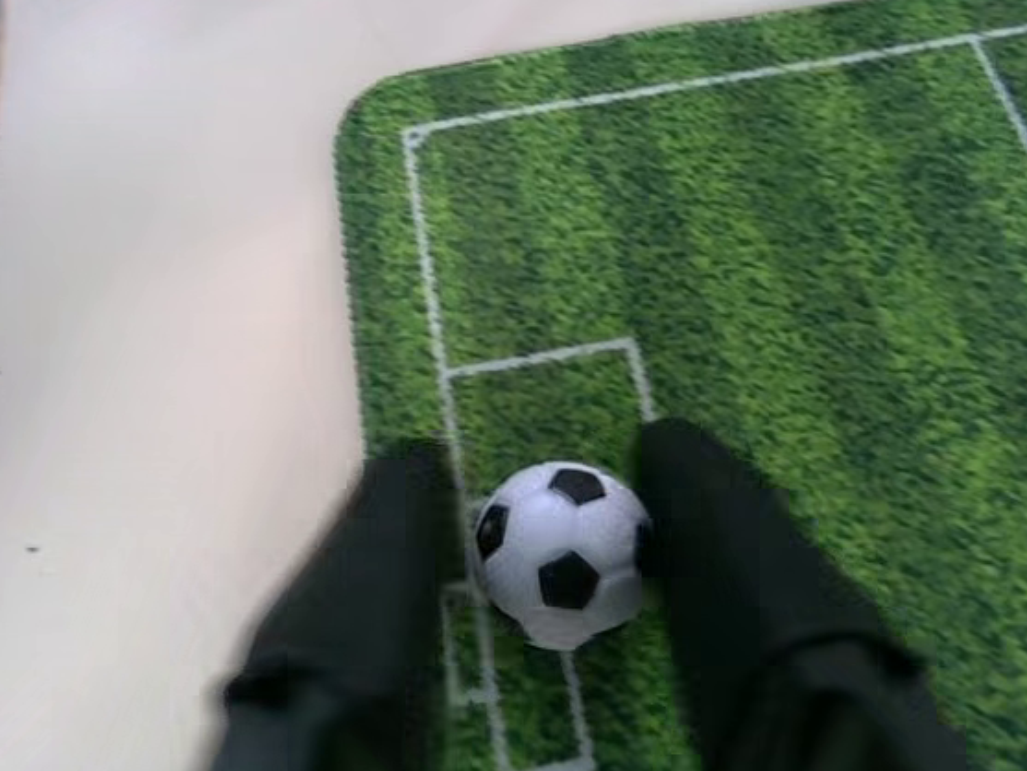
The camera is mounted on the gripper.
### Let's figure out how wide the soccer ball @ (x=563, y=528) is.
About 21 mm.

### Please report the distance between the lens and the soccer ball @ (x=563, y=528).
About 82 mm.

